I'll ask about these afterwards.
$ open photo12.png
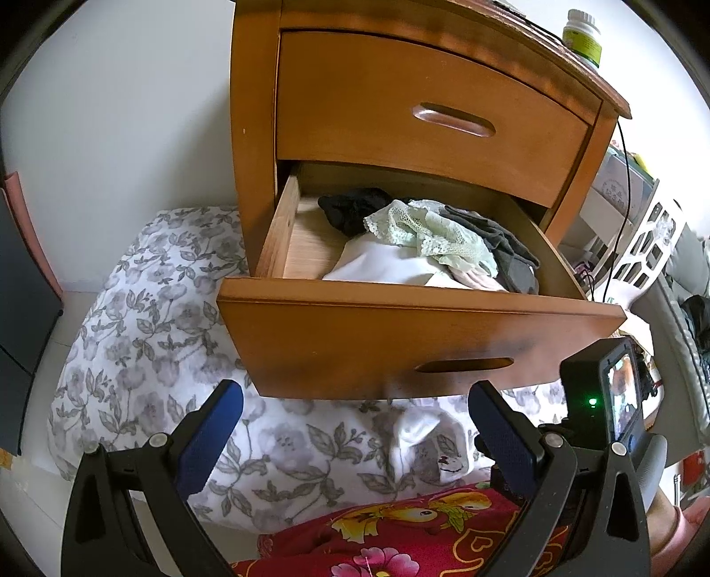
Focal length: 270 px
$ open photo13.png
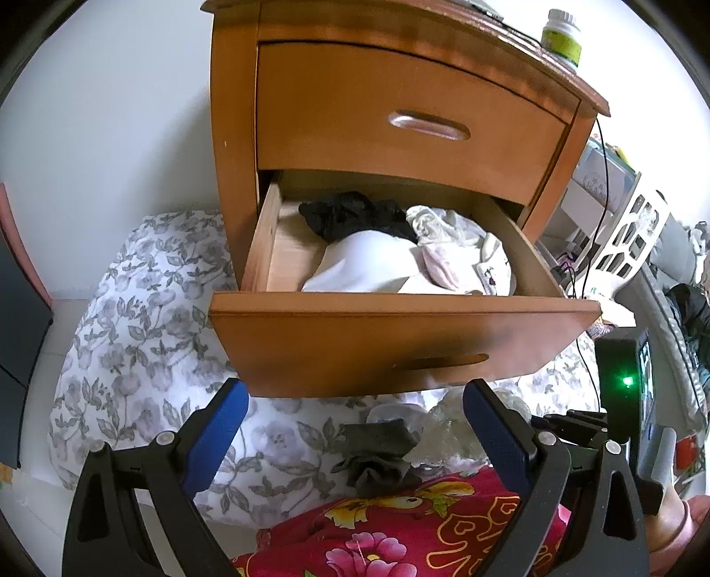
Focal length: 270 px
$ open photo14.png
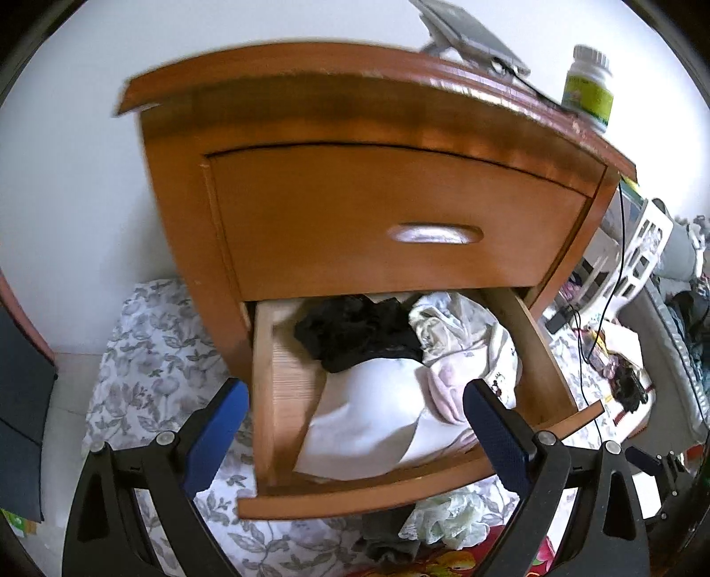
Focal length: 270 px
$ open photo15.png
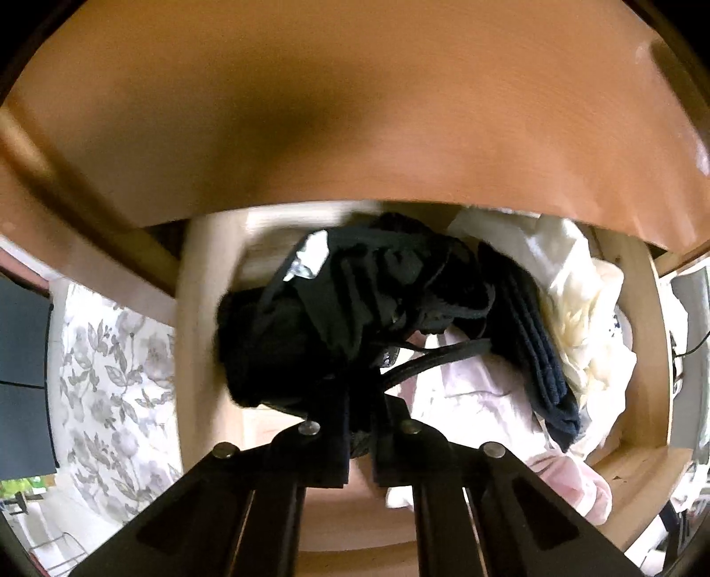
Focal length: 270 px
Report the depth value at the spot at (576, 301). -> about 8.8 cm
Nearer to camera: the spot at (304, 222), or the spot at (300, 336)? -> the spot at (300, 336)
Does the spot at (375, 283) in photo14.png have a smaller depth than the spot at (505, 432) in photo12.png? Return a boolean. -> false
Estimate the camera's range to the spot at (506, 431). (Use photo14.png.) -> about 7.3 cm
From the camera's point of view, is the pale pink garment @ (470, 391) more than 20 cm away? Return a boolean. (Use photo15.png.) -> false
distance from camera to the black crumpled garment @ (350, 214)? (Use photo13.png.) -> about 31.4 cm
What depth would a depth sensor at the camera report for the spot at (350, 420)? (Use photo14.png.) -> about 24.5 cm
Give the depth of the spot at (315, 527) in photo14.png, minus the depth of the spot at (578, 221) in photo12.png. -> -36.7 cm
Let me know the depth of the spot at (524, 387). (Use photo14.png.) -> about 33.5 cm
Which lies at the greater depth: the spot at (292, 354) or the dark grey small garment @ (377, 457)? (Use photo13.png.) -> the dark grey small garment @ (377, 457)
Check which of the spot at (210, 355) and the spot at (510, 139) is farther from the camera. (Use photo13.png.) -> the spot at (210, 355)
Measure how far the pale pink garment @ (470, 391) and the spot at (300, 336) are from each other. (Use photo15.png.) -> about 8.9 cm
